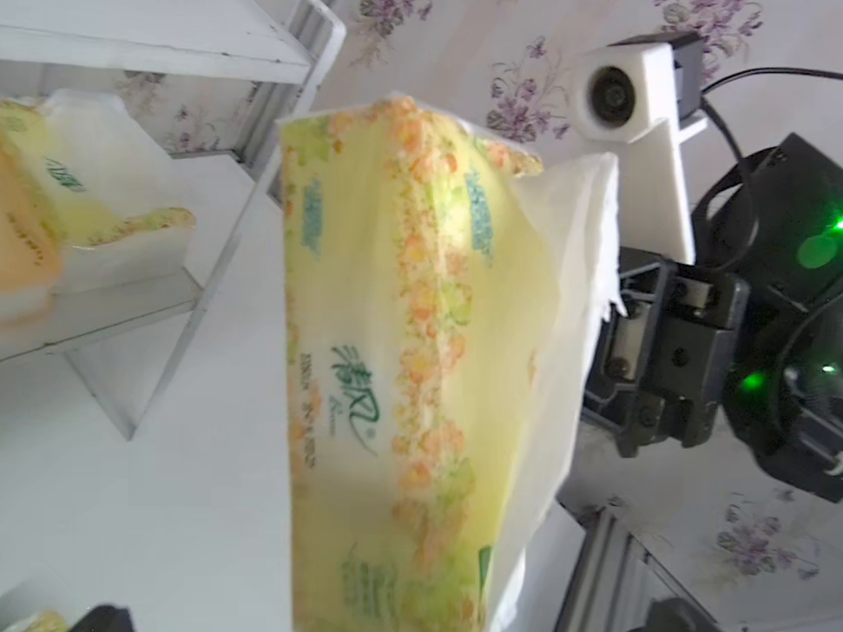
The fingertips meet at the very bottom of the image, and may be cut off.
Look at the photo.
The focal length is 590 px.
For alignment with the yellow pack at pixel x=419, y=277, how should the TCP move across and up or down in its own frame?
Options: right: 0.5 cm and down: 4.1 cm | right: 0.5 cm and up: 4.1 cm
right: 0.5 cm and up: 4.1 cm
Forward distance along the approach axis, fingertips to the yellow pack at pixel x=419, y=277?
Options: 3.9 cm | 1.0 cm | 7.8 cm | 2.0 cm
3.9 cm
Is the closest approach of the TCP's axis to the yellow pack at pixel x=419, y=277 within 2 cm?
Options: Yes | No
No
